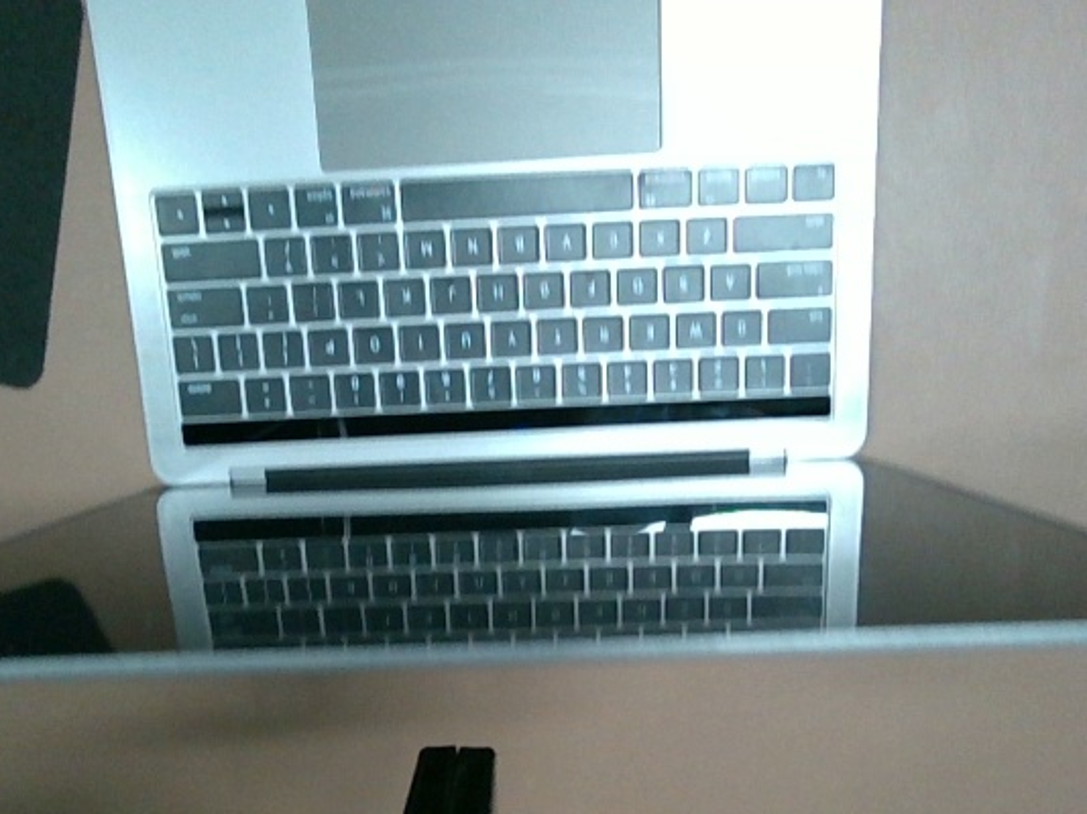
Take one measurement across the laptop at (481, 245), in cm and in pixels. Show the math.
Actual size: about 30.4 cm
Endpoints: (123, 245), (872, 245)
Size in the image = 872 - 123 = 749 px
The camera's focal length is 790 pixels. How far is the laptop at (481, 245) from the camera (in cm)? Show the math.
Depth = focal length * actual size / size in the image = 790 * 30.4 / 749 = 32.1 cm
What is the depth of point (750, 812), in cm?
37.0
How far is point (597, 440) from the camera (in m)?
0.333
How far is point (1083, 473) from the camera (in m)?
0.337
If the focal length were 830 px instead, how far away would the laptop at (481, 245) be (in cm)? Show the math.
Depth = focal length * actual size / size in the image = 830 * 30.4 / 749 = 33.7 cm
